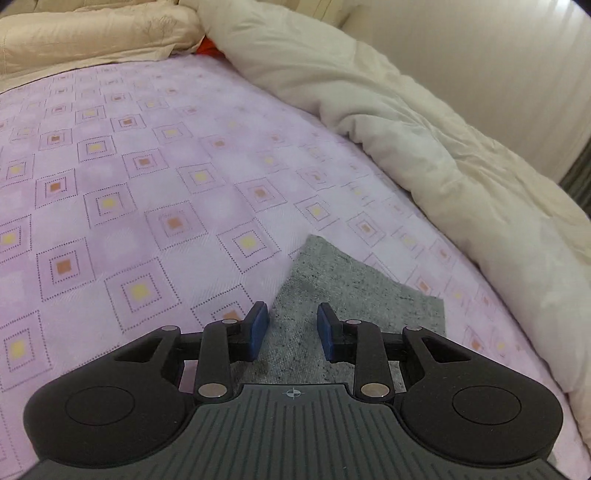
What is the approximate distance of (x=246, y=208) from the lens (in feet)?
0.672

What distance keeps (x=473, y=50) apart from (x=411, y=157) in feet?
4.592

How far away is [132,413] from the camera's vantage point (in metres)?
0.042

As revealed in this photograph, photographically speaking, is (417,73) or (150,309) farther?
(417,73)

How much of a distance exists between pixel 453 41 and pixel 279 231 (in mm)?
1672

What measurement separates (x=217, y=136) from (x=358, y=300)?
216 millimetres

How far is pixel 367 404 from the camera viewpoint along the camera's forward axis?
0.165 feet

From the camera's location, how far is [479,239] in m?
0.303

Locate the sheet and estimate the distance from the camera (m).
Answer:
(128, 185), 0.172 m

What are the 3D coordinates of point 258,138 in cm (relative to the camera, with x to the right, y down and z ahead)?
(-4.0, -12.1, 29.1)

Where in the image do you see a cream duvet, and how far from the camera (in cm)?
[424,148], 36.3 cm

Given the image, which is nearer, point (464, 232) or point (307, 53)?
point (464, 232)

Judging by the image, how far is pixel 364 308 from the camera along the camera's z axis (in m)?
0.162

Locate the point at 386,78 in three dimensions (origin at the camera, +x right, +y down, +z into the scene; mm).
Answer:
(314, -555, 740)

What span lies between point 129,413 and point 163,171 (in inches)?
7.66

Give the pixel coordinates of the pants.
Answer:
(332,281)

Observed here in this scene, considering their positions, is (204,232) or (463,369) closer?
(463,369)

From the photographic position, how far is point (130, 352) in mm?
68

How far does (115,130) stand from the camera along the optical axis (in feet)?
0.681

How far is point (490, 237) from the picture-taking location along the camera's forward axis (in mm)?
296
